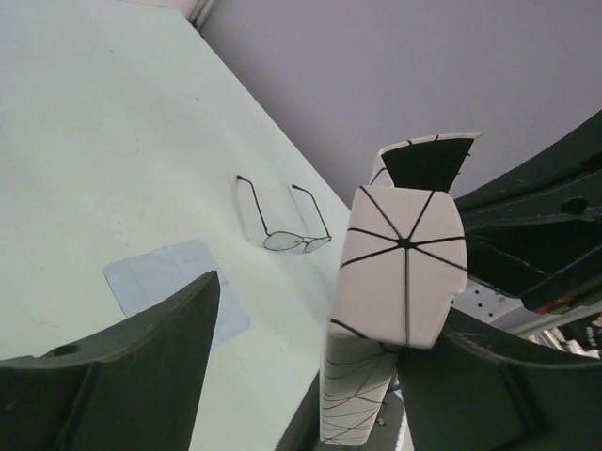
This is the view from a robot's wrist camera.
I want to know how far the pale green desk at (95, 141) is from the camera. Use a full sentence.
The camera is separated from the pale green desk at (95, 141) by 468mm.
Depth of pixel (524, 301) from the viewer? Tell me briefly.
The range from the camera to pixel (524, 301) is 201mm.
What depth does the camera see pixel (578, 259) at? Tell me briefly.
The z-distance from the camera to pixel (578, 259) is 178mm.
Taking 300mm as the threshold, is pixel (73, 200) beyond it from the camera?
Yes
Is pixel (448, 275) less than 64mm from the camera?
No
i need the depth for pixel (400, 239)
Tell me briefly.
By my estimate, pixel (400, 239) is 100mm from the camera.
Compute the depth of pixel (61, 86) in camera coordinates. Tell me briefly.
The estimated depth of pixel (61, 86) from the camera is 479mm.
